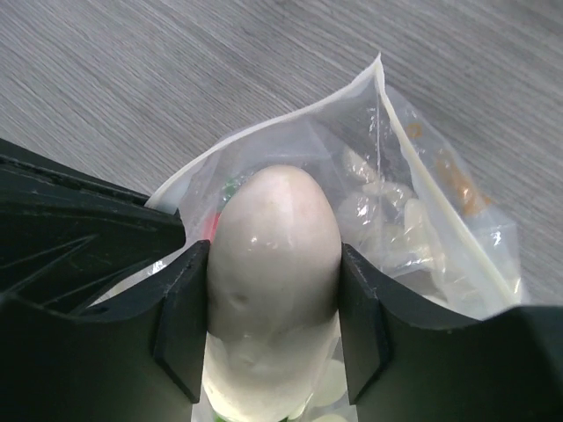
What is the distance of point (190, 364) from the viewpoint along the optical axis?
10.4cm

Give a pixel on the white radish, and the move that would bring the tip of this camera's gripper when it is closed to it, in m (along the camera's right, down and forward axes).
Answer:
[274,211], offset (0.000, -0.018, -0.036)

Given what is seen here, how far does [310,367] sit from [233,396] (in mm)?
30

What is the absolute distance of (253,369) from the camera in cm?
11.9

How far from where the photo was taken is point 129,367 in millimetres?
64

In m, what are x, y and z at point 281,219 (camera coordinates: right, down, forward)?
(-0.001, 0.003, 0.112)

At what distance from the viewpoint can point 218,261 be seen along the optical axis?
0.382 ft

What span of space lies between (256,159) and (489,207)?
0.140 m

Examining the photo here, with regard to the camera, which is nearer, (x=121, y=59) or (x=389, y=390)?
(x=389, y=390)

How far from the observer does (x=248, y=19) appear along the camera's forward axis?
220 mm

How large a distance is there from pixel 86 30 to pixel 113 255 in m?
0.216

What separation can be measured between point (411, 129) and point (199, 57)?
145 mm

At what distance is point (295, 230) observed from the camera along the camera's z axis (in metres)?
0.112

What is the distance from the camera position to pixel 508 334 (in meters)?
0.040

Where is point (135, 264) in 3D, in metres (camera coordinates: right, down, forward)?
(-0.054, 0.020, 0.126)

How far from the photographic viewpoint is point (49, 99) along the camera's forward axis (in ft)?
0.853

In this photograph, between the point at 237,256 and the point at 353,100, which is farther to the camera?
the point at 353,100
